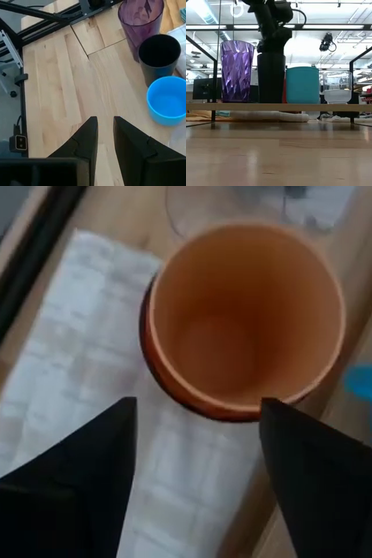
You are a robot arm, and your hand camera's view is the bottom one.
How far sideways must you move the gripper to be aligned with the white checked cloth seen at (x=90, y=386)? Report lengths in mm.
Approximately 67mm to the left.
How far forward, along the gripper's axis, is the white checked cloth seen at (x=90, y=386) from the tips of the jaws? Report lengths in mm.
Still 139mm.
